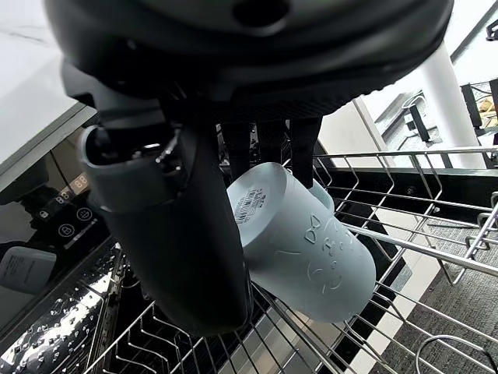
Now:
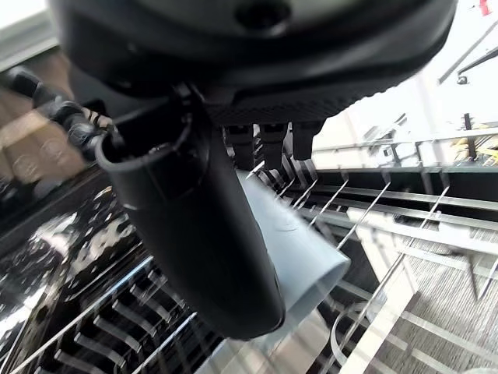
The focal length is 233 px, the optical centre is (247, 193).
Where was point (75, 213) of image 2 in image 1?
hidden
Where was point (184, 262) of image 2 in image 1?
on the gripper
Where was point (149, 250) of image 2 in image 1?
on the gripper
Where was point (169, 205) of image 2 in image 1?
on the gripper
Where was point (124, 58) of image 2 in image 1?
on the gripper
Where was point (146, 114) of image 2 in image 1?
on the gripper
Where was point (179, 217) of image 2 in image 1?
on the gripper
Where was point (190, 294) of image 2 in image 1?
on the gripper
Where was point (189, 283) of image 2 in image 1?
on the gripper
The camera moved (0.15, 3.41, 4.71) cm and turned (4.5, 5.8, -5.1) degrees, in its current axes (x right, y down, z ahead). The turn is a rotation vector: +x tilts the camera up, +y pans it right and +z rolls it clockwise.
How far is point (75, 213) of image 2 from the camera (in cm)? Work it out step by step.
Same point in image 1: hidden, so can't triangulate
Depth by eye ≈ 21.8 cm
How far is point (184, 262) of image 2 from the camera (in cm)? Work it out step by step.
Same point in image 1: it moves with the camera, so can't triangulate
Depth by eye ≈ 6.7 cm
